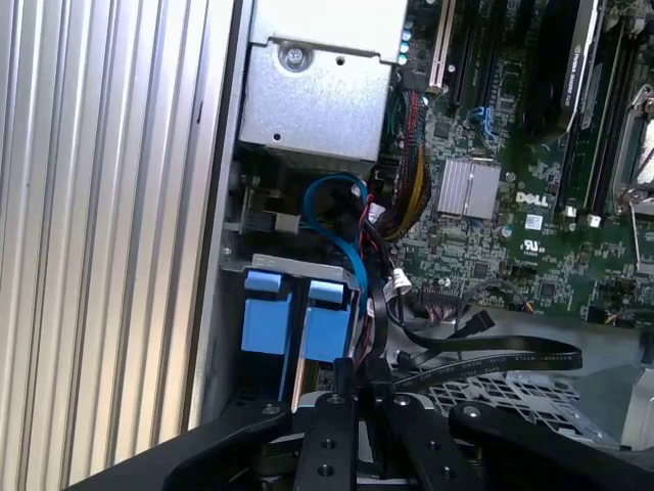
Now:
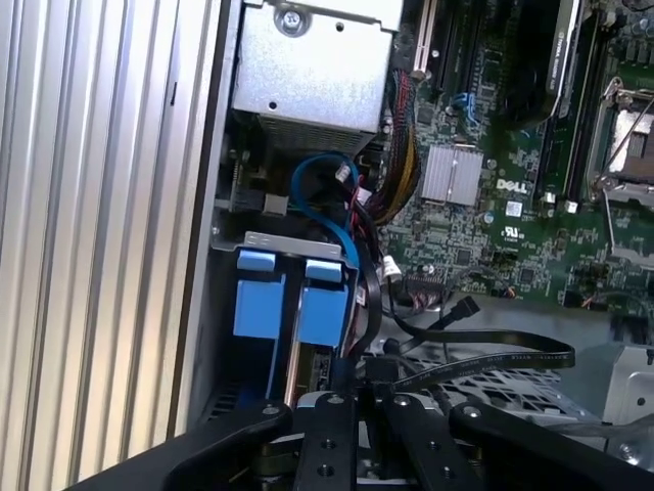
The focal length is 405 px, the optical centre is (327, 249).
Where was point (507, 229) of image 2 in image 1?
[526, 243]
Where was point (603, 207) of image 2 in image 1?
[629, 220]
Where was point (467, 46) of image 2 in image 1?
[485, 59]
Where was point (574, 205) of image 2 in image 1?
[597, 218]
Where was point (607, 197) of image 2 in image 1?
[634, 211]
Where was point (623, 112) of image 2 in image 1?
[652, 121]
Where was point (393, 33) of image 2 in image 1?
[392, 64]
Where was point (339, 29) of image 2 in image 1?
[340, 63]
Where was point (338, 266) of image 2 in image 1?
[340, 287]
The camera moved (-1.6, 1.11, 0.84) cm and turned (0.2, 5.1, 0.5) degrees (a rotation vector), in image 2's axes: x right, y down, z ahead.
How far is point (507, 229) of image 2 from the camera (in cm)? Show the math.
Same point in image 1: (526, 243)
Lens distortion: small
Without the rotation = (526, 243) rotated by (-0.2, -5.1, -0.5) degrees = (483, 243)
Parallax in x = 483 - 507 = -24 px
Pixels from centre = 483 - 327 = 156 px
Depth = (focal length · move right - pixels from centre · move ahead) / parallax = (405 · (-1.6) - 156 · 0.84) / (-24) = (-648 - 131.04) / (-24) = -779.04 / (-24) = 32.5 cm
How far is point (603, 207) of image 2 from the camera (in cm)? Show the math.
Same point in image 1: (629, 220)
Lens distortion: small
Without the rotation = (629, 220) rotated by (-0.2, -5.1, -0.5) degrees = (576, 221)
Parallax in x = 576 - 603 = -27 px
Pixels from centre = 576 - 327 = 249 px
Depth = (focal length · move right - pixels from centre · move ahead) / parallax = (405 · (-1.6) - 249 · 0.84) / (-27) = (-648 - 209.16) / (-27) = -857.16 / (-27) = 31.7 cm
